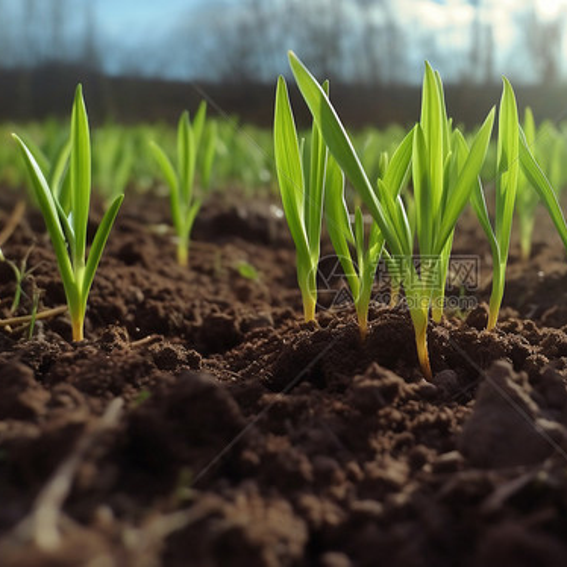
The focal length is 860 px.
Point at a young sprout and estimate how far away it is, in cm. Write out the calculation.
Pixel: (429, 191)
Edge pixels: (290, 52), (429, 376)
Apparent size = √((429 − 290)² + (376 − 52)²) = 353 px
True size ≈ 11.7 cm
Depth = focal length × true size / apparent size = 860 × 11.7 / 353 = 28.5 cm
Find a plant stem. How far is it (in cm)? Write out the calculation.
Pixel: (496, 294)
Edge pixels: (490, 329), (501, 263)
Apparent size = √((501 − 490)² + (329 − 263)²) = 67 px
True size ≈ 2.5 cm
Depth = focal length × true size / apparent size = 860 × 2.5 / 67 = 32.1 cm
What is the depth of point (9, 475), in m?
0.22
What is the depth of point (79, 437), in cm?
21.0
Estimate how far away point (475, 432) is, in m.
0.23
